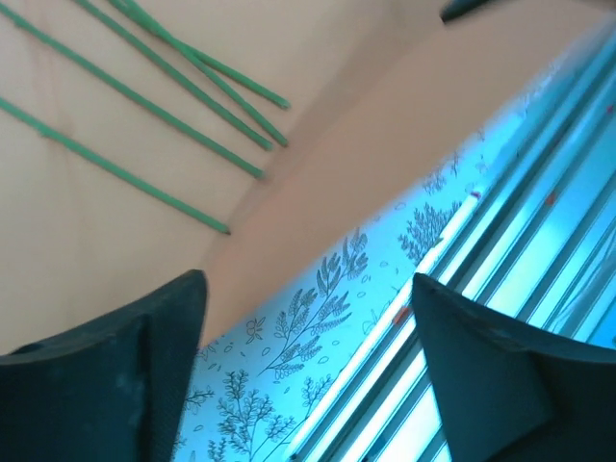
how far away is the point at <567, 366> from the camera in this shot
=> Depth: 59 mm.
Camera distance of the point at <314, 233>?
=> That's 247 mm.
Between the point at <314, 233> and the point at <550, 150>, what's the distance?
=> About 180 mm, straight-line.
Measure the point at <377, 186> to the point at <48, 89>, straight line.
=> I'd say 226 mm.
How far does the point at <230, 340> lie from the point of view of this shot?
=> Roughly 236 mm from the viewpoint.
